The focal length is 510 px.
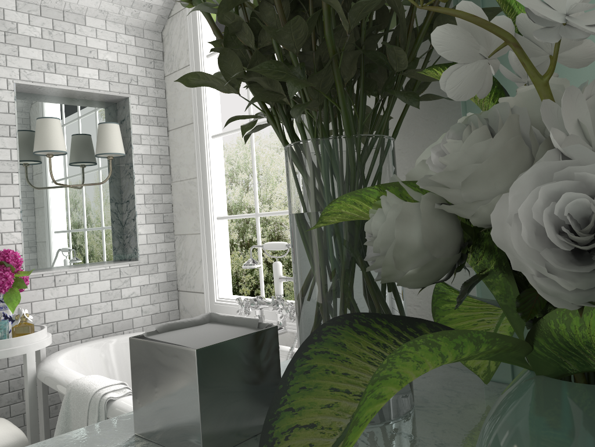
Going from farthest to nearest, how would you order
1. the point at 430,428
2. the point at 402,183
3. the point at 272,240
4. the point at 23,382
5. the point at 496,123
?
the point at 272,240 → the point at 23,382 → the point at 430,428 → the point at 402,183 → the point at 496,123

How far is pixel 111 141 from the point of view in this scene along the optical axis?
321 centimetres

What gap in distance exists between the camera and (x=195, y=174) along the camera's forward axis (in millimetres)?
3383

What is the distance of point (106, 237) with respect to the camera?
3438 millimetres

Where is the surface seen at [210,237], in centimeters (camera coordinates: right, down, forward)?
(-56, 22, 328)

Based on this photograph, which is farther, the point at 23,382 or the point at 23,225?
the point at 23,225

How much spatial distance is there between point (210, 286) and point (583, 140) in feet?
10.3

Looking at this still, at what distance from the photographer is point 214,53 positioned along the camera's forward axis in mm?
3249

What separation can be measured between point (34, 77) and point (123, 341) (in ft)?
5.34

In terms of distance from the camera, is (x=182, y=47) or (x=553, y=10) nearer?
(x=553, y=10)

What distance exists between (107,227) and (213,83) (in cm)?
309

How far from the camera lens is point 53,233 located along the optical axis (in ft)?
10.5

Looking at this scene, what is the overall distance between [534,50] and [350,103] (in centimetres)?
25

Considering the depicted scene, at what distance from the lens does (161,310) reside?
3474 millimetres

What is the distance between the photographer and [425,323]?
1.31ft

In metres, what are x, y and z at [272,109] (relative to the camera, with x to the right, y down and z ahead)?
(-0.03, -0.11, 0.60)

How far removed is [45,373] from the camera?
235cm

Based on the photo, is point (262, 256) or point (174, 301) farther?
point (262, 256)

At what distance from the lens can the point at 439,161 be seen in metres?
0.36

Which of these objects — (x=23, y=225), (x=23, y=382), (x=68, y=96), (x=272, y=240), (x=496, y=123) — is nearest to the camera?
(x=496, y=123)

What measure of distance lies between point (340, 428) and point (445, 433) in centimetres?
23

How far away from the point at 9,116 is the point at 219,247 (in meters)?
1.42

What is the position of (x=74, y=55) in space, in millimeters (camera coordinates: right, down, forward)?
(-1382, -905, 3192)
